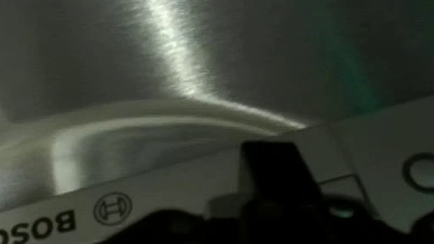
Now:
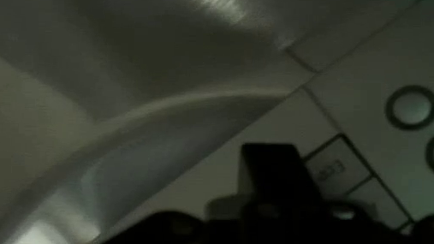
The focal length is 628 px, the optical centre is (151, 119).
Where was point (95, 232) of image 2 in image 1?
[65, 192]
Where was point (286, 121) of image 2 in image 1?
[302, 147]
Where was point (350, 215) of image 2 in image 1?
on the gripper
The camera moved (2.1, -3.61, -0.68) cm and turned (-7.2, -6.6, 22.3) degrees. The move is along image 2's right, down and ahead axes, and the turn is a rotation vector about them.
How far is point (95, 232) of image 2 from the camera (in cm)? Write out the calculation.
In image 1: (65, 192)
Lens distortion: small
With the camera's turn undone = (65, 192) rotated by (7.2, 6.6, -22.3) degrees = (155, 127)
Parallax in y = 127 - 232 = -105 px
Pixels from centre = 127 - 119 = 8 px
Depth = (focal length * move down - pixels from centre * move ahead) / parallax = (628 * (-3.61) - 8 * (-0.68)) / (-105) = (-2267.08 - (-5.44)) / (-105) = -2261.64 / (-105) = 21.5 cm
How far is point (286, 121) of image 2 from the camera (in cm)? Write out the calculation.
In image 1: (302, 147)
Lens distortion: small
With the camera's turn undone = (302, 147) rotated by (7.2, 6.6, -22.3) degrees = (365, -7)
Parallax in y = -7 - 121 = -128 px
Pixels from centre = -7 - 119 = -126 px
Depth = (focal length * move down - pixels from centre * move ahead) / parallax = (628 * (-3.61) - (-126) * (-0.68)) / (-128) = (-2267.08 - 85.68) / (-128) = -2352.76 / (-128) = 18.4 cm
